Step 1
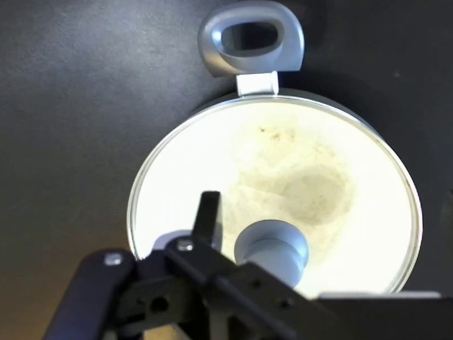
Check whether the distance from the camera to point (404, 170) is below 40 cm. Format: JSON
{"result": true}
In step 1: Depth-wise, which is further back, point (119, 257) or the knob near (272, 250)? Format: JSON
{"result": "knob near (272, 250)"}
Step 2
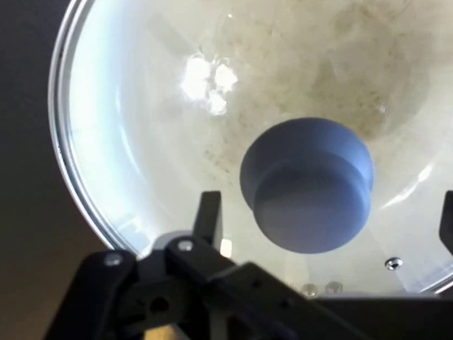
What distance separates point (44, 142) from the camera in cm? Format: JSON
{"result_cm": 32.5}
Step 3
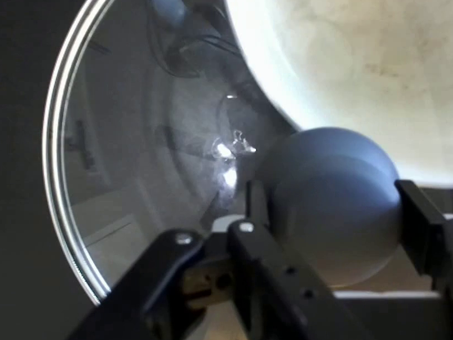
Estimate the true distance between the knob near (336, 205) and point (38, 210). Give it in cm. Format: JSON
{"result_cm": 29.1}
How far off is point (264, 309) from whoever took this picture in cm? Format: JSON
{"result_cm": 9.9}
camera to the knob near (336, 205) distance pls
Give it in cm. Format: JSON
{"result_cm": 14.9}
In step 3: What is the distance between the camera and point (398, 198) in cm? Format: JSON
{"result_cm": 14.8}
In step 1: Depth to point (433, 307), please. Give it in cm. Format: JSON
{"result_cm": 9.0}
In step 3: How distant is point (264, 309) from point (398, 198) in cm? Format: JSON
{"result_cm": 7.7}
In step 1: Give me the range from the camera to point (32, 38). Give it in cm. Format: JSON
{"result_cm": 41.2}
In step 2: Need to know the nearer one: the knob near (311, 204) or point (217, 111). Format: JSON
{"result": "knob near (311, 204)"}
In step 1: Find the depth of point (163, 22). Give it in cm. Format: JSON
{"result_cm": 39.0}
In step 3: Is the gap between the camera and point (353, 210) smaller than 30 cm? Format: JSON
{"result": true}
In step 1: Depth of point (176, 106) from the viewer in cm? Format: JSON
{"result_cm": 42.0}
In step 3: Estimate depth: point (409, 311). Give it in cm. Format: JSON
{"result_cm": 8.9}
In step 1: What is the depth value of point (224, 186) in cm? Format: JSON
{"result_cm": 44.7}
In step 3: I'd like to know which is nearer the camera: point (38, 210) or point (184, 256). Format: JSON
{"result": "point (184, 256)"}
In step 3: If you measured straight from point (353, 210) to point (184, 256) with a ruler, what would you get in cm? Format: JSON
{"result_cm": 7.0}
